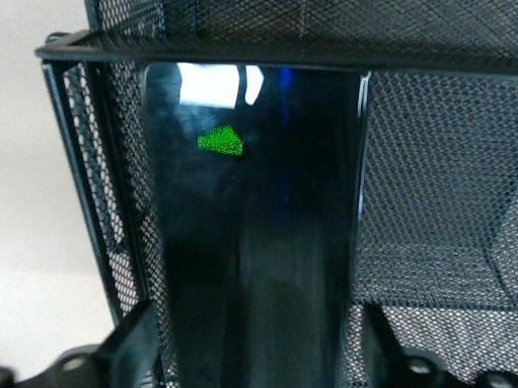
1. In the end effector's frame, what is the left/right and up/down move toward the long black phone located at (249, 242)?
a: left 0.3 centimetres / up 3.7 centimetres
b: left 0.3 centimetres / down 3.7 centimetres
a: left 0.3 centimetres / up 3.7 centimetres
